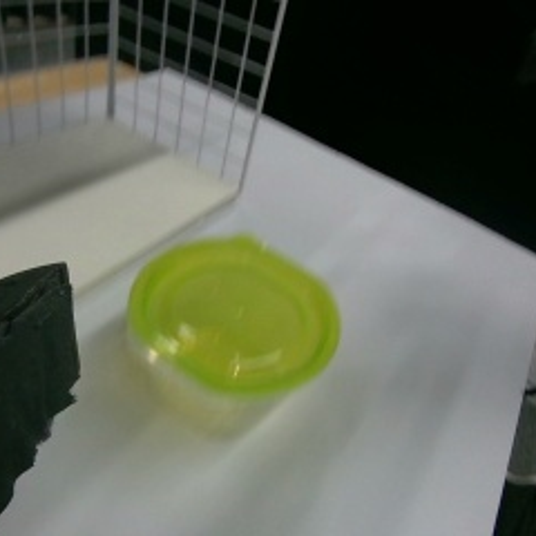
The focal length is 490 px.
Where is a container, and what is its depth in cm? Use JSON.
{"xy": [233, 324], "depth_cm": 24.2}
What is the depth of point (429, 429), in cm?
29.2
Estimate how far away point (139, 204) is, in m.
0.366
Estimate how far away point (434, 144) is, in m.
0.868
